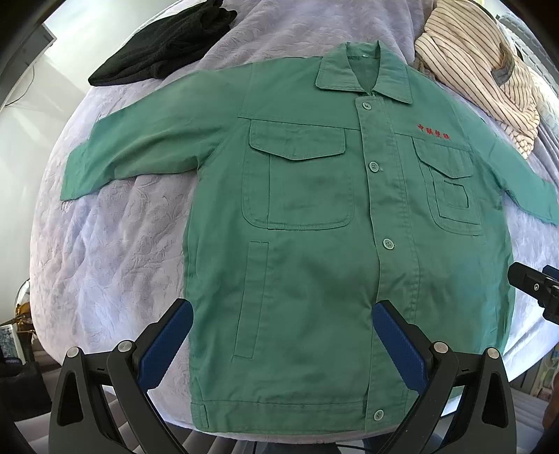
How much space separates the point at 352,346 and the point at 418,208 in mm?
185

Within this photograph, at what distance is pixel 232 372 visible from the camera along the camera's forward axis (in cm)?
20.5

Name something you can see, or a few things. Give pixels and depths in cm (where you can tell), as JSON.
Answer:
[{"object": "pale lilac bedspread", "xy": [115, 251], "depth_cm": 27.3}, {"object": "green jacket", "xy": [314, 244], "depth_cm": 22.4}, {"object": "black garment", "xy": [164, 45]}]

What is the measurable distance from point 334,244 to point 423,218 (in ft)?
0.424

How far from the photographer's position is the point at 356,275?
213 millimetres

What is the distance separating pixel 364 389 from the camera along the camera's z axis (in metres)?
0.184

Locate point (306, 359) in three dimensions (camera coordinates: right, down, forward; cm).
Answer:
(2.8, 12.8, 20.2)

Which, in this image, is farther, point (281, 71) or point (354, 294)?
point (281, 71)

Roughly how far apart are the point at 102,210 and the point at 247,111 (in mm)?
304

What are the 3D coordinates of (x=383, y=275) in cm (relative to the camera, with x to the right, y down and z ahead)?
(11.2, 4.0, 21.1)

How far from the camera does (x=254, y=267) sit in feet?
0.757

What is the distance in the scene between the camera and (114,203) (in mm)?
286

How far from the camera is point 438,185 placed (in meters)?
0.239

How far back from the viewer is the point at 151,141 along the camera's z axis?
0.900ft

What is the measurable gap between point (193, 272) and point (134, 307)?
132 millimetres

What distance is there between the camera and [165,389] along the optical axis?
0.222 meters
